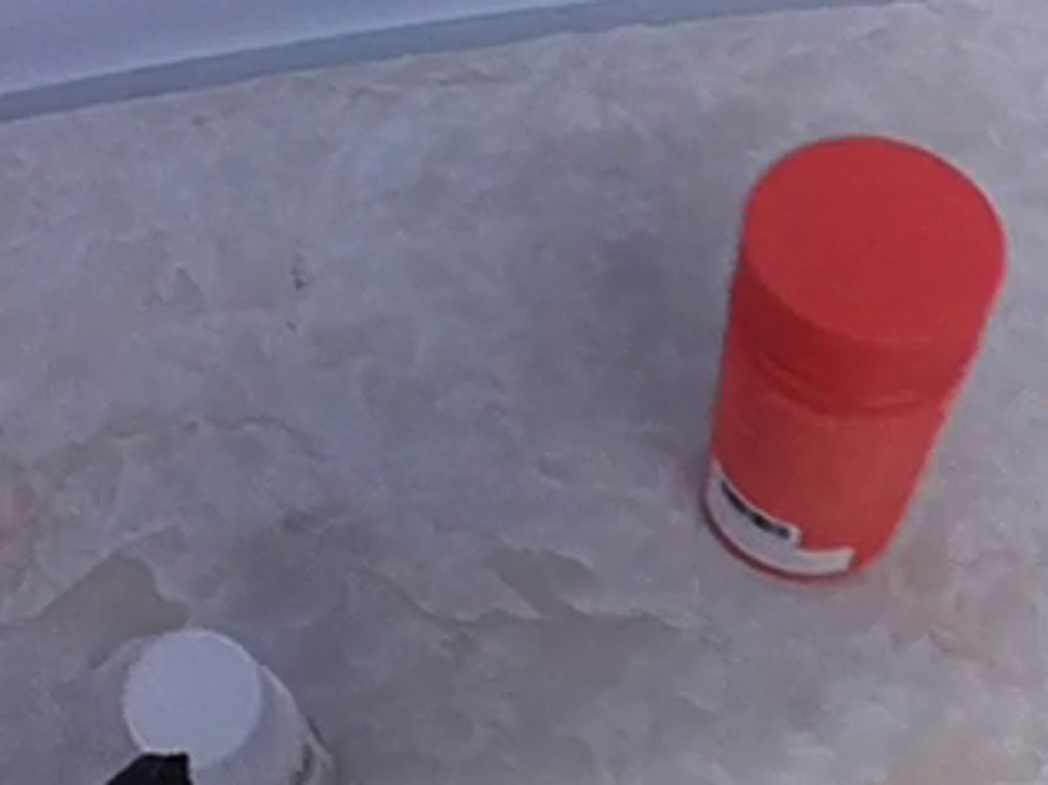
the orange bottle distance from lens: 21.0 cm
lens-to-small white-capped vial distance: 19.9 cm
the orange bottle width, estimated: 4.8 cm
